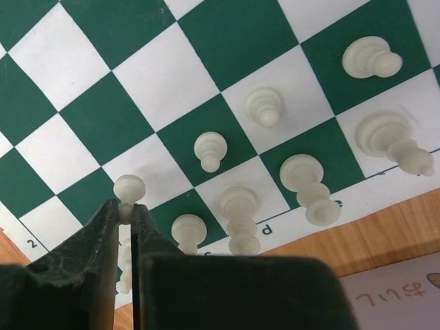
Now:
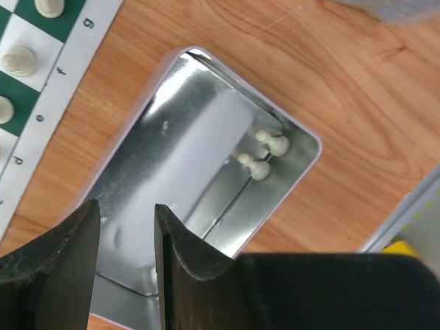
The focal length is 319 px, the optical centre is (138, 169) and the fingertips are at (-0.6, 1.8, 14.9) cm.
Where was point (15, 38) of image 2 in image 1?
[401, 103]
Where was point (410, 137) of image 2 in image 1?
out of view
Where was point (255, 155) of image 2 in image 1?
out of view
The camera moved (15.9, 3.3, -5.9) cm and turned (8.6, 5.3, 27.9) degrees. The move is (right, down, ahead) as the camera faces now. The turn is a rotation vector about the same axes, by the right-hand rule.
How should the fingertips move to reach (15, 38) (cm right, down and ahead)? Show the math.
Same point in image 1: (401, 103)
Lens distortion: small
Corrected for the turn = (401, 103) rotated by (-8.6, -5.3, -27.9) degrees = (303, 56)
Shift in x = 303 - 15 = 288 px
Pixels from centre = 303 - 138 = 165 px
Depth = (focal length * move right - pixels from centre * move ahead) / shift = (319 * 15.9 - 165 * (-5.9)) / 288 = (5072.1 - (-973.5)) / 288 = 6045.6 / 288 = 21.0 cm
Right of the camera = (x - centre x) * depth / focal length = (15 - 138) * 21.0 / 319 = -8.1 cm
Down from the camera = (y - centre y) * depth / focal length = (38 - 169) * 21.0 / 319 = -8.6 cm
Offset = (right, down, depth) - fingertips = (-8.1, -8.6, 21.0) - (-0.6, 1.8, 14.9) = (-7.5, -10.4, 6.1) cm
Is that point where the fingertips would close? no
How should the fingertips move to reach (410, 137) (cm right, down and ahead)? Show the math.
Same point in image 1: out of view, so can't triangulate
Estimated depth ~ 26.1 cm
Right of the camera ~ 22.7 cm
Down from the camera ~ -2.6 cm
Offset = (right, down, depth) - fingertips = (22.7, -2.6, 26.1) - (-0.6, 1.8, 14.9) = (23.3, -4.4, 11.2) cm
Is that point where the fingertips would close? no
